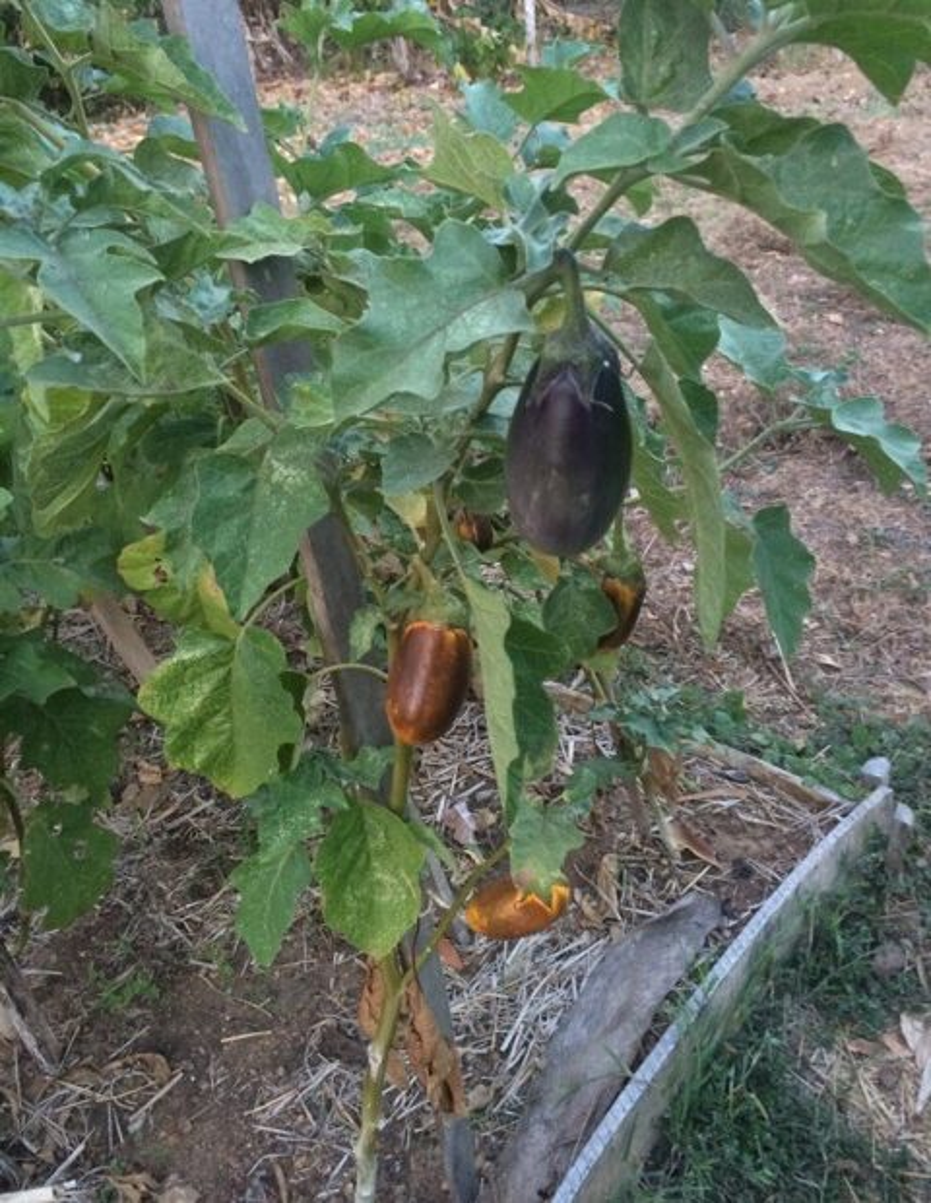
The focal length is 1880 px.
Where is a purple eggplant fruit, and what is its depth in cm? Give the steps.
Position in the image: (571, 435)
Edges: (559, 552), (571, 257)
Size in pixels = √((571 - 559)² + (552 - 257)²) = 295 px
Actual size ≈ 17.4 cm
Depth = focal length × actual size / size in pixels = 1880 × 17.4 / 295 = 110.9 cm
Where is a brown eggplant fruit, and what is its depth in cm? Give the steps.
Position in the image: (427, 682)
Edges: (412, 744), (443, 623)
Size in pixels = √((443 - 412)² + (744 - 623)²) = 125 px
Actual size ≈ 8.8 cm
Depth = focal length × actual size / size in pixels = 1880 × 8.8 / 125 = 132.4 cm
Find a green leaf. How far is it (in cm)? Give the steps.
Position in the image: (697, 491)
Edges: (654, 344), (712, 643)
Size in pixels = √((712 - 654)² + (643 - 344)²) = 305 px
Actual size ≈ 17.7 cm
Depth = focal length × actual size / size in pixels = 1880 × 17.7 / 305 = 109.1 cm
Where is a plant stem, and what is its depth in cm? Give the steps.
Position in the image: (767, 435)
Edges: (720, 466), (803, 416)
Size in pixels = √((803 - 720)² + (466 - 416)²) = 97 px
Actual size ≈ 8.3 cm
Depth = focal length × actual size / size in pixels = 1880 × 8.3 / 97 = 160.9 cm
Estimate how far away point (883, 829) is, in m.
2.148
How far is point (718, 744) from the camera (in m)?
2.288
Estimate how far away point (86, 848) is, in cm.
180.8
